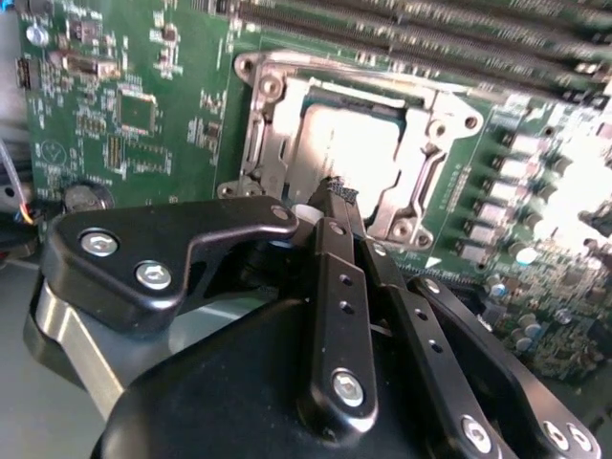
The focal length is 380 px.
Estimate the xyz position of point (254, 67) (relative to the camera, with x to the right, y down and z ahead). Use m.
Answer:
(-0.020, -0.064, 0.151)

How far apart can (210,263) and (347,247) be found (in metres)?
0.041

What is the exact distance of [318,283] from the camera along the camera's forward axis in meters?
0.090

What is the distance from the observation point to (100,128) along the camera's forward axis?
0.170 m

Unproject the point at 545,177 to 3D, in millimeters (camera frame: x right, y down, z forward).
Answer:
(103, -21, 161)

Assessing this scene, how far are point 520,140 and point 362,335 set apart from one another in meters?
0.117

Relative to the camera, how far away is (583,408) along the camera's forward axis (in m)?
0.194

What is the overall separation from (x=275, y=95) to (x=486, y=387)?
12.3cm

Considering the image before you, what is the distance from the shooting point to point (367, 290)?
0.108 meters

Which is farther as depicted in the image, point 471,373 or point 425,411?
point 471,373

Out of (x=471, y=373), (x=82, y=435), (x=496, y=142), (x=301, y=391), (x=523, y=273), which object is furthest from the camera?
(x=523, y=273)

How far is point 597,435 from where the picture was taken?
163 millimetres

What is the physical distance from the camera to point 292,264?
4.47 inches

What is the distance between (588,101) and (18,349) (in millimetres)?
240

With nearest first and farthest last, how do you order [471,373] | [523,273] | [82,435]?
[471,373] < [82,435] < [523,273]

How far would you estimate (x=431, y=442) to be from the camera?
6.6cm

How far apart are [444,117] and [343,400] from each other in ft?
0.406

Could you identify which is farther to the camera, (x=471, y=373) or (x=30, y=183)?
(x=30, y=183)

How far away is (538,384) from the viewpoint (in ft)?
0.307

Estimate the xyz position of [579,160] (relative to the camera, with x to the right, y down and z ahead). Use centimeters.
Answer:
(11.5, -2.8, 15.6)

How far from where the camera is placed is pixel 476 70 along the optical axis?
0.143 meters

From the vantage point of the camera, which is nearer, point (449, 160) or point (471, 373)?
point (471, 373)

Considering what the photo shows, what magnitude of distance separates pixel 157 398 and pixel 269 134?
0.394 ft
